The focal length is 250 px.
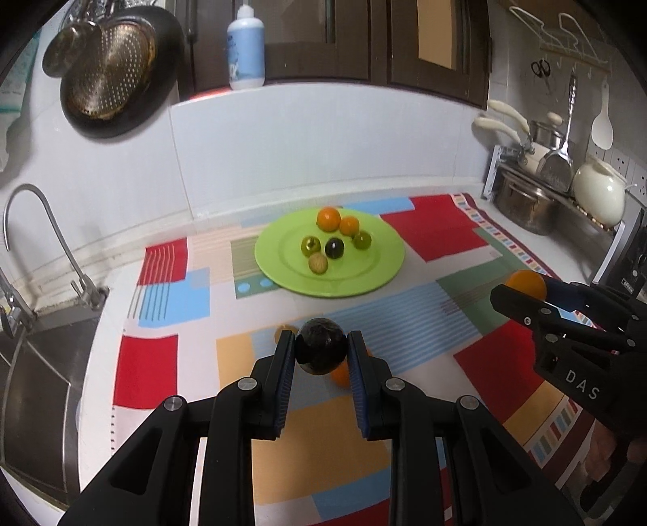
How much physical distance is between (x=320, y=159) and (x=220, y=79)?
24.0 cm

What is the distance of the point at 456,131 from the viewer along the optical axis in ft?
1.437

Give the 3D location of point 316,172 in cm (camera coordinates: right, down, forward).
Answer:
(-0.8, -18.4, 41.9)

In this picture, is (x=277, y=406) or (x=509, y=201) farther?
(x=509, y=201)

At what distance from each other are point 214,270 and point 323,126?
0.961ft

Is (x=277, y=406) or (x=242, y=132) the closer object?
(x=277, y=406)

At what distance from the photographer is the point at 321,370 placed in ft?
0.362

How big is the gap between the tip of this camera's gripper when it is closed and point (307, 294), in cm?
15.8

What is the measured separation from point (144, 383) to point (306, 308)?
0.690 ft

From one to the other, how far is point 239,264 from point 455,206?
0.474 metres

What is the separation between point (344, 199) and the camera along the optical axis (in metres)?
0.456

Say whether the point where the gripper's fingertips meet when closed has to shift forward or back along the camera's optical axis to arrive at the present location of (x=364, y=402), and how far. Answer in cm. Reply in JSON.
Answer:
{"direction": "back", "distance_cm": 5.9}

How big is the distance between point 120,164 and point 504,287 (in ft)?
1.662

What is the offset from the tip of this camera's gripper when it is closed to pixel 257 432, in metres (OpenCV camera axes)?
(-0.019, 0.014, -0.067)

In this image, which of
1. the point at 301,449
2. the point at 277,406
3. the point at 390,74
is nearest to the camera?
the point at 277,406

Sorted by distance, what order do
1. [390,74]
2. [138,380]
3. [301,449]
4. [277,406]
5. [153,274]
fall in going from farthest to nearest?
[390,74], [153,274], [138,380], [301,449], [277,406]

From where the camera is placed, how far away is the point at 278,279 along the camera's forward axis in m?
0.302

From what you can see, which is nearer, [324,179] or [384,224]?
[384,224]

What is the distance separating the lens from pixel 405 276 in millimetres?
332

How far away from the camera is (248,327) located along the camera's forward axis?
0.270m

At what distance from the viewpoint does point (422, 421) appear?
5.8cm

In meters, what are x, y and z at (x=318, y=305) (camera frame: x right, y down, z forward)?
(-0.002, 0.037, 0.294)

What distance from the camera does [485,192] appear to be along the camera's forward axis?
546 millimetres

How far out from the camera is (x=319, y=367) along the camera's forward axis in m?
0.108

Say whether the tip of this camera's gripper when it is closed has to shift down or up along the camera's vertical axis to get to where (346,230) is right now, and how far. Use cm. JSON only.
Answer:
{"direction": "up", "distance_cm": 10.4}

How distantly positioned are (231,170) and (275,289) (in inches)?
8.51

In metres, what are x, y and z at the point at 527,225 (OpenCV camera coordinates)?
(0.510, -0.121, 0.448)
